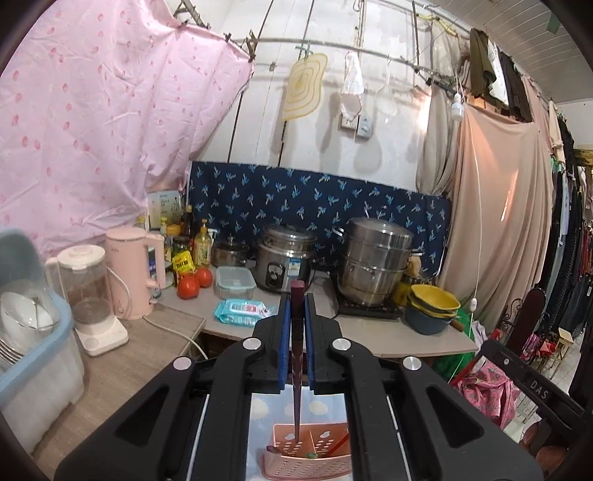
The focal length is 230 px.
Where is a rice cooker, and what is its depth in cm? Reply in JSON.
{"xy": [285, 259], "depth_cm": 88.3}
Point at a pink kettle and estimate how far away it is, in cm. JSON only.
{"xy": [133, 269], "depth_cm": 48.8}
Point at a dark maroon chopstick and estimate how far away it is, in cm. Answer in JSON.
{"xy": [297, 355], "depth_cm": 11.1}
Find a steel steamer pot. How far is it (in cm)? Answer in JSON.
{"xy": [374, 259], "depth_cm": 80.4}
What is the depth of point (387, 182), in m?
1.204
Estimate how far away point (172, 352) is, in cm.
44.8
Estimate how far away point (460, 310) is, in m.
1.053
